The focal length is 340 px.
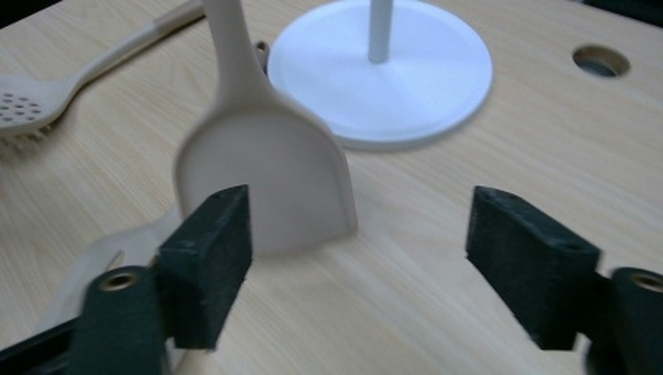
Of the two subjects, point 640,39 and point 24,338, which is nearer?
point 24,338

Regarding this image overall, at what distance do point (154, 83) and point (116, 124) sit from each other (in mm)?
56

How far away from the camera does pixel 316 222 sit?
0.22 m

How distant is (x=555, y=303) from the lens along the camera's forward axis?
70mm

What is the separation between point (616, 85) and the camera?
1.007 feet

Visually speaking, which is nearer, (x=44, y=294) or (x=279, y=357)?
(x=279, y=357)

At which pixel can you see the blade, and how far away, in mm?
(266, 183), 200 mm

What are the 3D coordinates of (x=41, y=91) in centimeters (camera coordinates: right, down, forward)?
(-27.7, -9.2, 32.3)

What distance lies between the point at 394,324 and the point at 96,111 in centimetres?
31.9

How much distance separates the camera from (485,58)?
1.031 ft

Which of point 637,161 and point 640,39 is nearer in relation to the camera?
point 637,161

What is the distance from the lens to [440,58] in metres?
0.32

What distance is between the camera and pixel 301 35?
346 millimetres

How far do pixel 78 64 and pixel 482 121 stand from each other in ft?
1.32

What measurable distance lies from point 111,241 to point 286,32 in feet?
0.84

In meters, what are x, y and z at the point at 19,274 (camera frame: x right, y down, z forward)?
(-0.215, 0.060, 0.233)

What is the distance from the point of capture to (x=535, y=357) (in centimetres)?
19.4

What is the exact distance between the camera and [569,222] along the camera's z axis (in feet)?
0.78
